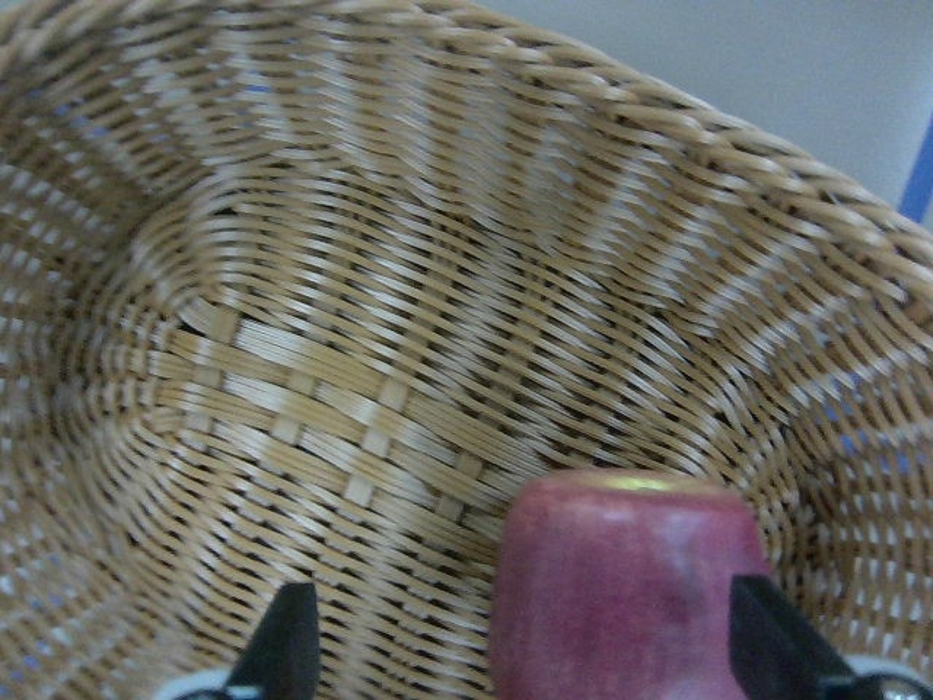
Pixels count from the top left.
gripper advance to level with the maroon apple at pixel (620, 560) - 0.5 inches
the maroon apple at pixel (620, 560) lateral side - Right
